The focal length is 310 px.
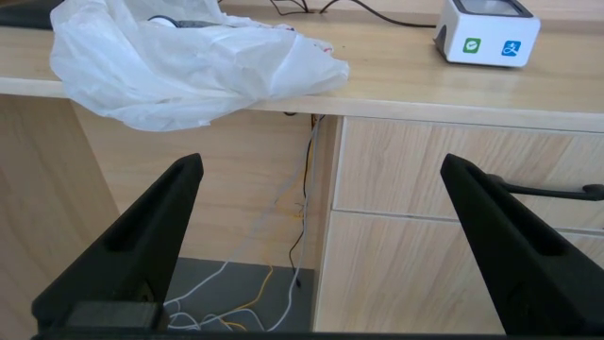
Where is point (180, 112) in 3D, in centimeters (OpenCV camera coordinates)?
(-9.9, -5.4, 25.6)

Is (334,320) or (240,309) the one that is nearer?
(334,320)

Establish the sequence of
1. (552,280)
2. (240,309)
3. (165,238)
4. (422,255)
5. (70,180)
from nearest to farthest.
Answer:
(552,280) < (165,238) < (422,255) < (70,180) < (240,309)

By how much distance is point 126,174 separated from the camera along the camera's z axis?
1.014 m

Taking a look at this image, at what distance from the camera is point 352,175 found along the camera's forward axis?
36.5 cm

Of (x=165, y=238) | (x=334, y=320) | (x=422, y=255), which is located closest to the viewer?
(x=165, y=238)

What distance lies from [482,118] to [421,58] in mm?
151

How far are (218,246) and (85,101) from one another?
0.954 meters

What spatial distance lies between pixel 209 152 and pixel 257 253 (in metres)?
0.456

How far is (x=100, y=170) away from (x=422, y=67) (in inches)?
40.75

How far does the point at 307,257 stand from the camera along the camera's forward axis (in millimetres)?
1145

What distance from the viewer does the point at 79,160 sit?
92.9 cm

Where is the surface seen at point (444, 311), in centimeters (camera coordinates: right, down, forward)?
(24.0, 22.0, 50.3)

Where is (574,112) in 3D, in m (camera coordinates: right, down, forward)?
(0.264, -0.062, 0.290)

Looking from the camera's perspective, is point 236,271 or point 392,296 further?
point 236,271

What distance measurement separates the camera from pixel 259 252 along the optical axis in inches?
45.91

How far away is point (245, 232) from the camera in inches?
43.71

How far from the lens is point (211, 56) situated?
0.699 ft

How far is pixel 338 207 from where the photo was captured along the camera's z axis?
0.402 metres

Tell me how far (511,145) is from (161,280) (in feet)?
1.162

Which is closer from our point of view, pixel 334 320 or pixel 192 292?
pixel 334 320

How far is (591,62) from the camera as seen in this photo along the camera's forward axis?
1.340 ft

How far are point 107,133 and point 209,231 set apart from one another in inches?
18.41
